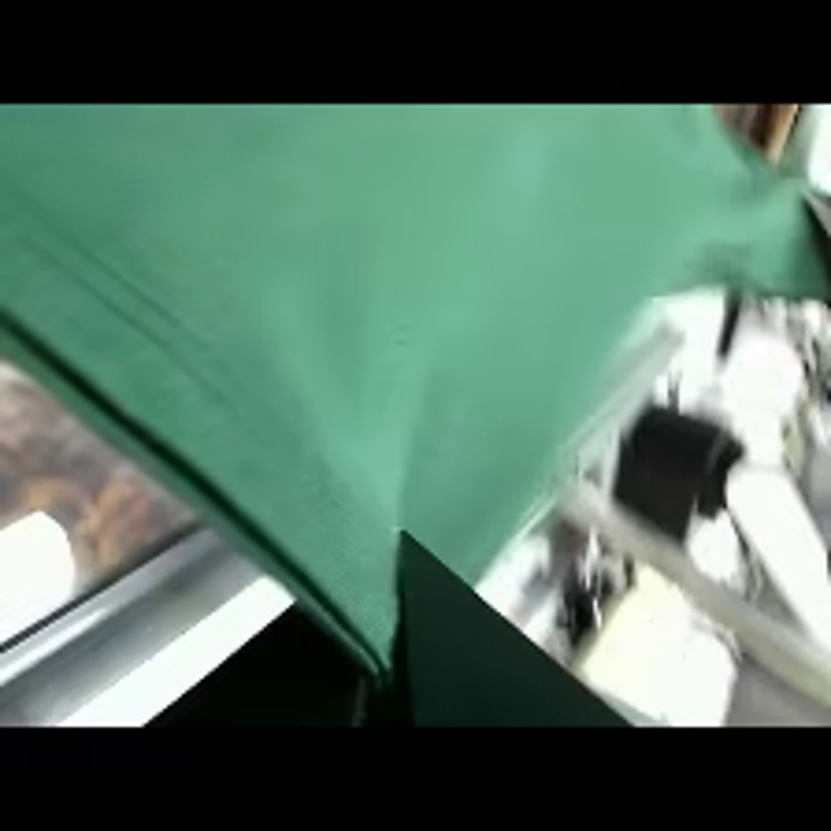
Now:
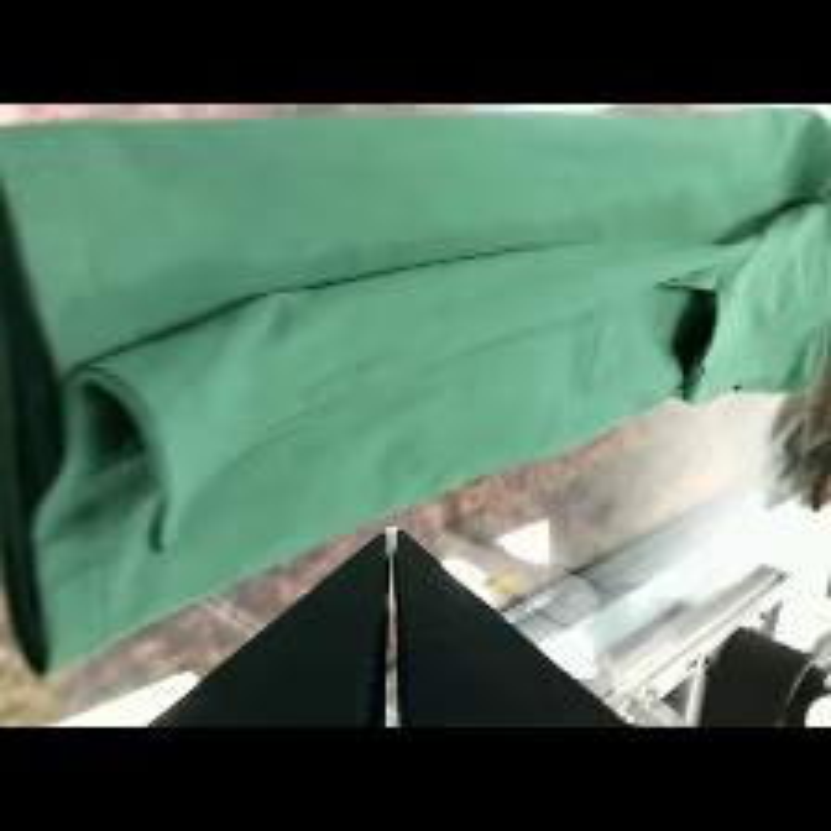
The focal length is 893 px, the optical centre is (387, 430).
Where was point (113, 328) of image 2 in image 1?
out of view
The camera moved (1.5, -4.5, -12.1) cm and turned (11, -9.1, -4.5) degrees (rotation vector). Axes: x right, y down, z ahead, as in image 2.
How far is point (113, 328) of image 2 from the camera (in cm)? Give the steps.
Same point in image 1: out of view, so can't triangulate
Depth ≈ 29.1 cm
